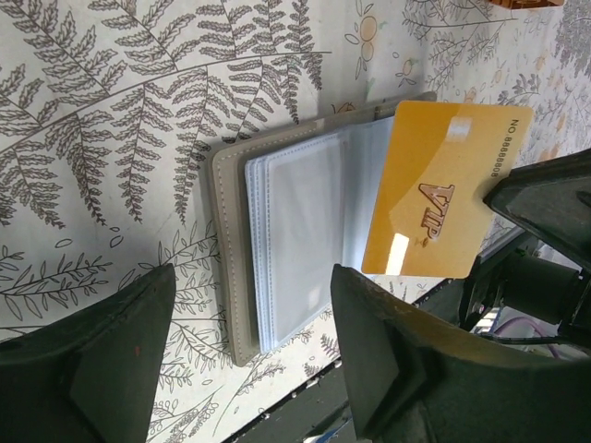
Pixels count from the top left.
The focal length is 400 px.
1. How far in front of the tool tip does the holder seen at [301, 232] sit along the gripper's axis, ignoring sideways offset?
About 3.2 centimetres, forward only.
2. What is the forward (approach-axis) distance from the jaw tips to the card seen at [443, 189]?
4.1 centimetres forward.
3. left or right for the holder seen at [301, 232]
Looks like right.
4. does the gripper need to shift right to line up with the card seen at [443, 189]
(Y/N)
Y
